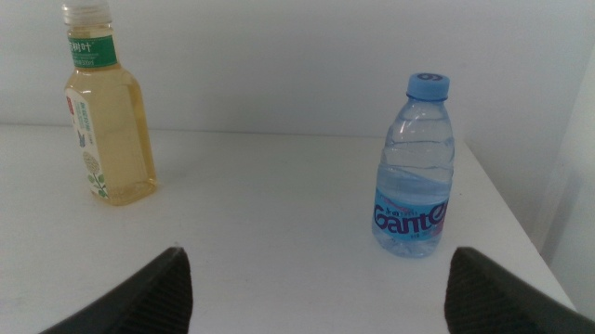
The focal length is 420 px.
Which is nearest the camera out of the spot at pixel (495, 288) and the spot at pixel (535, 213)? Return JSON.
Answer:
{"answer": "spot at pixel (495, 288)"}
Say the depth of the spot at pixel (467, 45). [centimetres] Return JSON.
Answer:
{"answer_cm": 56.7}
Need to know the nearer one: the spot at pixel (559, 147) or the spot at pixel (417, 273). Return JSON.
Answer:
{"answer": "spot at pixel (417, 273)"}
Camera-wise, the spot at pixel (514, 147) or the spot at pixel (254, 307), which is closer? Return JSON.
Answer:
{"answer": "spot at pixel (254, 307)"}
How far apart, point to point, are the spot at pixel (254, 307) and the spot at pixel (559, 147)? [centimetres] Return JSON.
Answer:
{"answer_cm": 54.3}
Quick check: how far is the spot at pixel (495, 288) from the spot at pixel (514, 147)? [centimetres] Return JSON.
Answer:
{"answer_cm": 61.9}
